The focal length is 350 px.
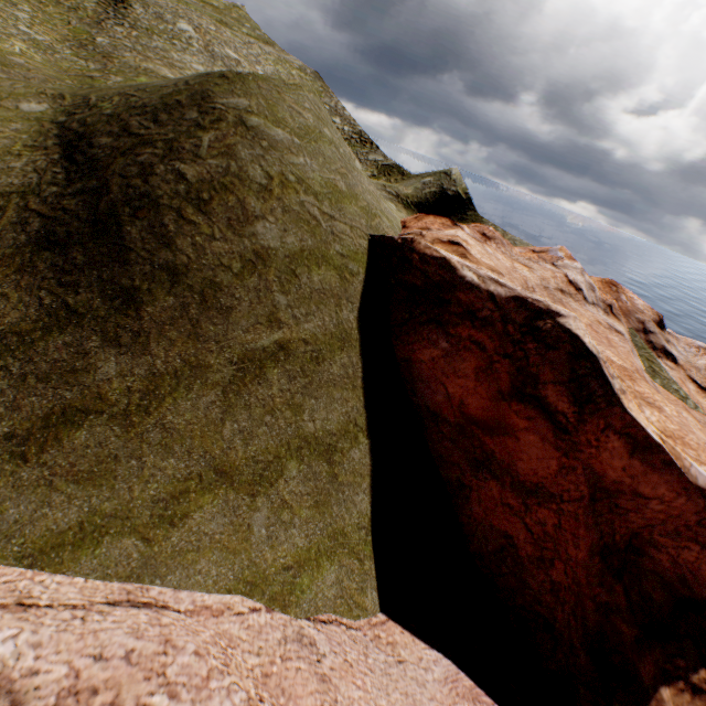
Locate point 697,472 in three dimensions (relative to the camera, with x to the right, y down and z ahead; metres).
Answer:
(12.12, 4.21, 12.41)

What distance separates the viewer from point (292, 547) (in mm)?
11461

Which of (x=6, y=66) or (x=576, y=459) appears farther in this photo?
(x=6, y=66)

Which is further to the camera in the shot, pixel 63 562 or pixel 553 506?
pixel 553 506

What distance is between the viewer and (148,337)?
1170 cm

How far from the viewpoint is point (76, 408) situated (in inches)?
410

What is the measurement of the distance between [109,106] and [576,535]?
27017 millimetres

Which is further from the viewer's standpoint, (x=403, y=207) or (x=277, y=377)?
(x=403, y=207)

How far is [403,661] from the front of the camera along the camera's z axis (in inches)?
434

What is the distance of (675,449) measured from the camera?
12641 millimetres

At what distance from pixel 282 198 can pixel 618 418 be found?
51.5 ft

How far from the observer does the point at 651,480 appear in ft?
40.0

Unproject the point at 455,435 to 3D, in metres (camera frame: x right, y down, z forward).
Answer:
(4.51, 3.63, 15.61)

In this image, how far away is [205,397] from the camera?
11820mm

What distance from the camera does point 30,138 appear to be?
1530 cm

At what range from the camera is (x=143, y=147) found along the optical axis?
47.0 ft

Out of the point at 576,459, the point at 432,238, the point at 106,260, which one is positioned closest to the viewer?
the point at 106,260

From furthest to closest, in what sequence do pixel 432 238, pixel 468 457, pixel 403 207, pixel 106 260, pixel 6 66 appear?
pixel 403 207 → pixel 6 66 → pixel 432 238 → pixel 468 457 → pixel 106 260

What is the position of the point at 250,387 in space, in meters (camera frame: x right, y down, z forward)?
(-3.64, 1.24, 12.61)

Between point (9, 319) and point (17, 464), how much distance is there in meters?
4.70

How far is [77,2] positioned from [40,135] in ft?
97.5

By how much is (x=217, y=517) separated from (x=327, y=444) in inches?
173

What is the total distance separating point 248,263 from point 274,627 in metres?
12.0
